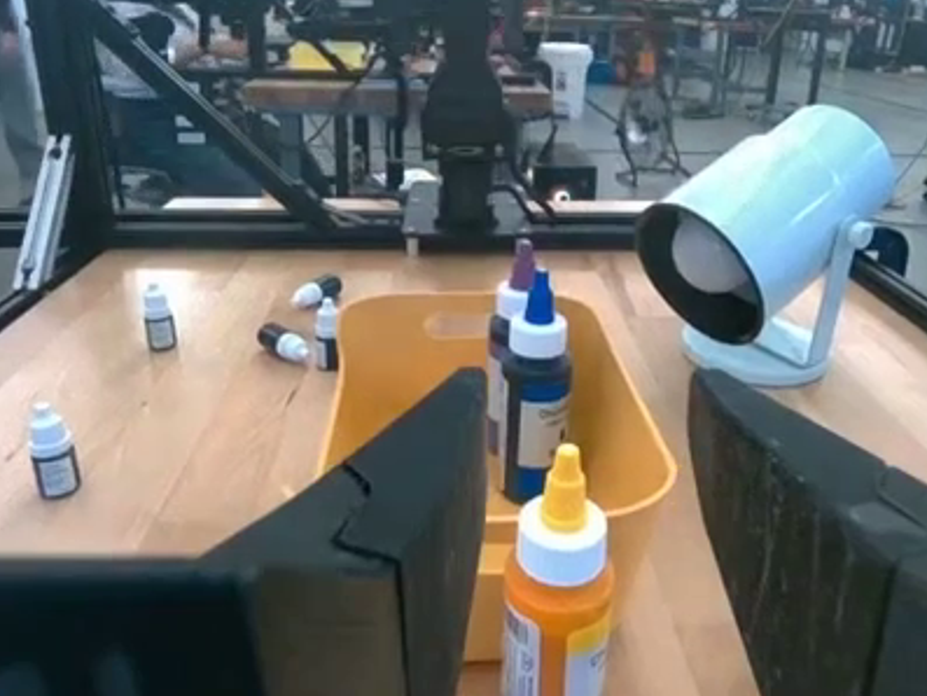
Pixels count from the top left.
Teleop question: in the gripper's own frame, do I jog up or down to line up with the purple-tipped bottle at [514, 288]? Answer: down
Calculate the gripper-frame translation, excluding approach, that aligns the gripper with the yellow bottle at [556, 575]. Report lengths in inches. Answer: left by 0.0, down by 4.0
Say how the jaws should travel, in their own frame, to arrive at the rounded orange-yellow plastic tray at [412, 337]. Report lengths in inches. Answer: left by 3.0, down by 5.0, forward by 12.0
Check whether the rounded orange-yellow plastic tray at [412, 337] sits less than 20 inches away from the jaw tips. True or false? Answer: True
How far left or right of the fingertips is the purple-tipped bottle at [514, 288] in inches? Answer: left by 0.6
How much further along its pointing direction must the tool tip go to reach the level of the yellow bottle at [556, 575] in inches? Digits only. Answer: 3.2
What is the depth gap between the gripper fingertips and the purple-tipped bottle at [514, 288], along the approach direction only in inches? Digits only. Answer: 10.9
